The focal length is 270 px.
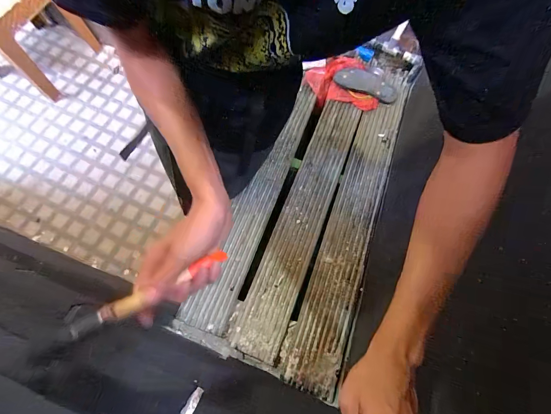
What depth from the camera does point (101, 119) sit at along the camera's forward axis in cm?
157.4

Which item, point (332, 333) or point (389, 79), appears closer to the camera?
point (332, 333)

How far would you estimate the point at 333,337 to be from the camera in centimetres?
72.5

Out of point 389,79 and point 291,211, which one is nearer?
point 291,211

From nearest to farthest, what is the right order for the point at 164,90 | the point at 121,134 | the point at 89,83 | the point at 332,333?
the point at 164,90 → the point at 332,333 → the point at 121,134 → the point at 89,83

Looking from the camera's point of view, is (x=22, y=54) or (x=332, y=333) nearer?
(x=332, y=333)

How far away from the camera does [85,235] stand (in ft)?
4.33

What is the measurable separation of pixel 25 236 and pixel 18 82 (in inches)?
41.67

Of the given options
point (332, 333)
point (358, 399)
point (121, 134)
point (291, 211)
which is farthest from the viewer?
point (121, 134)

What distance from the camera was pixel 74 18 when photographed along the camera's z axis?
5.302 ft

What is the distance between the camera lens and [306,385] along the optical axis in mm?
690

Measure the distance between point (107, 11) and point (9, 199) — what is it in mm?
1516

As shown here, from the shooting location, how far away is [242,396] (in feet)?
1.54

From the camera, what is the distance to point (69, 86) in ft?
5.42

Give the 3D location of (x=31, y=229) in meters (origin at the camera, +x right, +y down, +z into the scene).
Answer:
(-1.204, 0.110, 1.283)

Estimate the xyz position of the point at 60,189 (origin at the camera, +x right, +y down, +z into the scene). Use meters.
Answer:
(-1.145, -0.093, 1.388)

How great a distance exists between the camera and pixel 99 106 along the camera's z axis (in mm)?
1626

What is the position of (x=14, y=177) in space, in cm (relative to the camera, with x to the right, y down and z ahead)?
(-139.2, -16.0, 137.9)

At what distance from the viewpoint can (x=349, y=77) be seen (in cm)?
102.2

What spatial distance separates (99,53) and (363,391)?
7.225ft

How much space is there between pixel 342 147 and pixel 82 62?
1.87m

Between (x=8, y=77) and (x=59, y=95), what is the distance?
1.038ft

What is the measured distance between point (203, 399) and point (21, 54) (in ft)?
6.12
